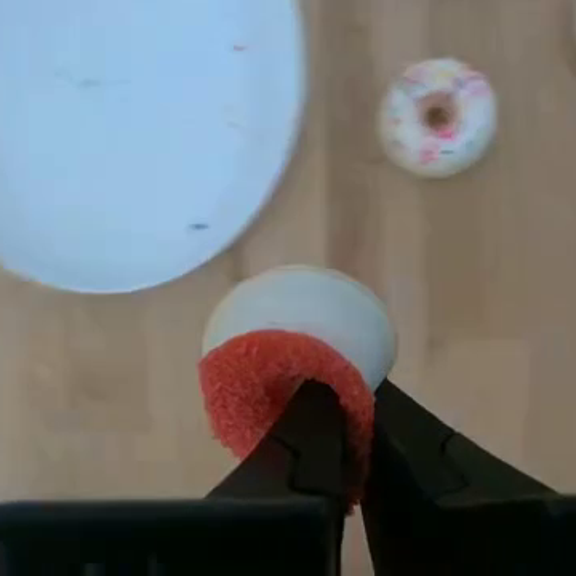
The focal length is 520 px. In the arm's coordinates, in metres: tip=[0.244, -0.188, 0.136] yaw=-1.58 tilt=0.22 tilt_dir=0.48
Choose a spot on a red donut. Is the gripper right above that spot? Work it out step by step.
Red donut: at (271, 384)
Spot straight below the gripper: (342, 286)
Offset right in the picture ≈ -0.012 m
Offset up in the picture ≈ 0.005 m, after correcting for the viewing angle (in raw pixels, the point is below the landing spot)
Picture right, in the arm's axes = (cos(yaw), sin(yaw)) = (cos(-1.58), sin(-1.58)) = (-0.009, -1.000)
Picture up, in the arm's axes = (-sin(yaw), cos(yaw)) = (1.000, -0.009)
Move = offset right * picture right + offset up * picture up = -0.012 * (-0.009, -1.000) + 0.005 * (1.000, -0.009) = (0.005, 0.012) m
New position = tip + move = (0.244, -0.188) + (0.005, 0.012) = (0.249, -0.176) m
Length of the move = sqrt(0.005^2 + 0.012^2) = 0.013 m
Lined up (within 0.02 m)? 0.013 < 0.02, so yes
